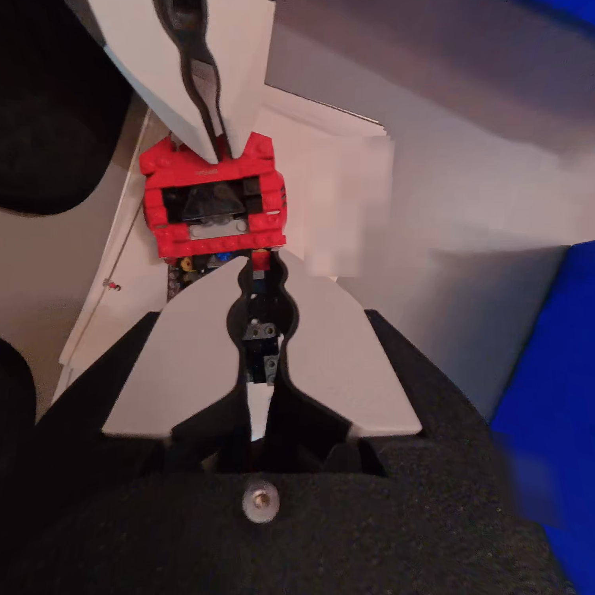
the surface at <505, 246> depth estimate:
185mm
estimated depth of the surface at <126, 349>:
78mm
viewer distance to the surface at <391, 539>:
49mm
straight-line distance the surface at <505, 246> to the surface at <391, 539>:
180mm
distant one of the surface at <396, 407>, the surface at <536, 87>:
the surface at <536, 87>
